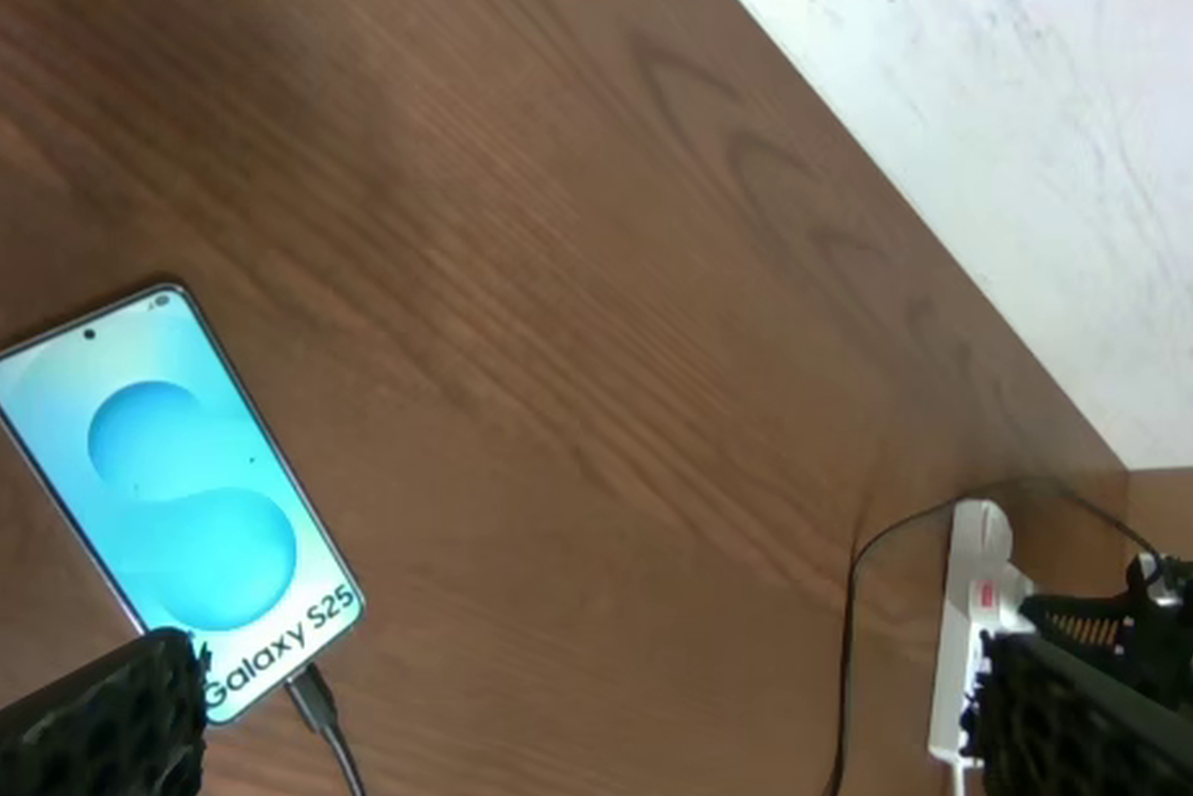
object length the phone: 5.6 inches
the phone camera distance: 10.8 inches
